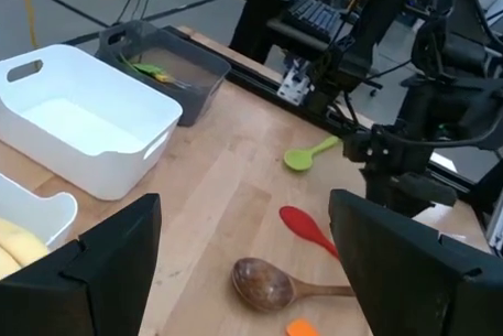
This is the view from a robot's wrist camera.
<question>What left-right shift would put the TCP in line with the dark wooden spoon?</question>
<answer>right 2.0 inches</answer>
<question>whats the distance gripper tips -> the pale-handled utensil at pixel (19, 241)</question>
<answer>7.3 inches</answer>
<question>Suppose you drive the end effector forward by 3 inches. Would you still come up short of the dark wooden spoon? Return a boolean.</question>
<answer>true</answer>
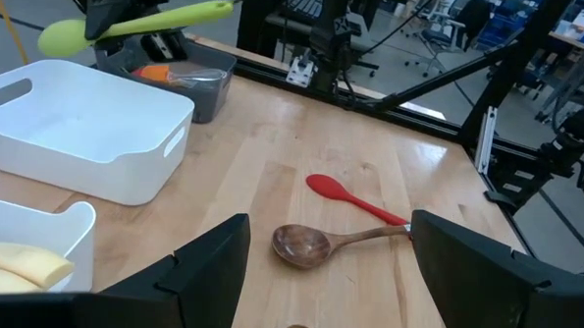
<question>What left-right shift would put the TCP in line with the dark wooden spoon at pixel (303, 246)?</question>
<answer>left 0.2 inches</answer>
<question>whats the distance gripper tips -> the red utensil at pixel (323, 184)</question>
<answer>14.4 inches</answer>
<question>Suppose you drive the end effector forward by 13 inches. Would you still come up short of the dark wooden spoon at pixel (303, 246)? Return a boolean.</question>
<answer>false</answer>
